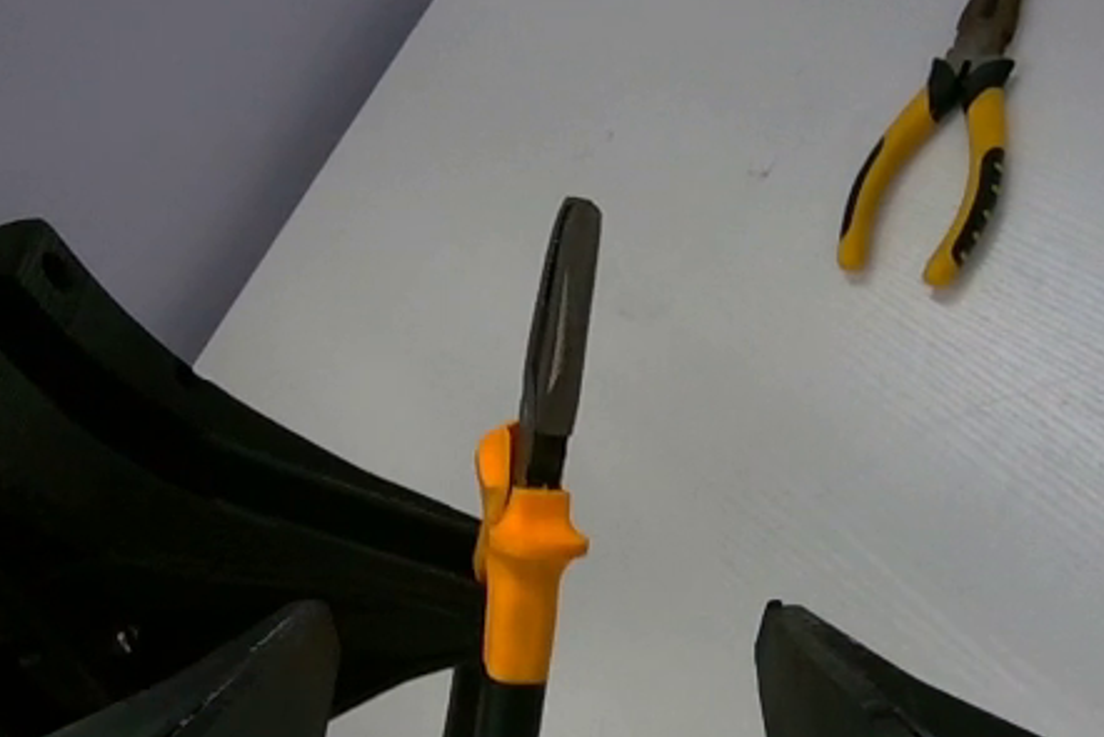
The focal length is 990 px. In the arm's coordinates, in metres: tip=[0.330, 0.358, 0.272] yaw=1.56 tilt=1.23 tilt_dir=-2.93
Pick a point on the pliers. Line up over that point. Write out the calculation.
Pliers: at (530, 540)
Going straight down, the gripper lands at: (935, 726)
Offset right in the picture ≈ -0.010 m
Offset up in the picture ≈ 0.017 m
Picture right, in the arm's axes = (cos(yaw), sin(yaw)) = (cos(1.56), sin(1.56)) = (0.011, 1.000)
Picture up, in the arm's axes = (-sin(yaw), cos(yaw)) = (-1.000, 0.011)
Move = offset right × picture right + offset up × picture up = -0.010 × (0.011, 1.000) + 0.017 × (-1.000, 0.011) = (-0.017, -0.010) m
New position = tip + move = (0.330, 0.358) + (-0.017, -0.010) = (0.313, 0.348) m
Length of the move = √((-0.017)² + (-0.010)²) = 0.01972 m
Lined up to begin with (within 0.02 m)? 0.01972 < 0.02, so yes
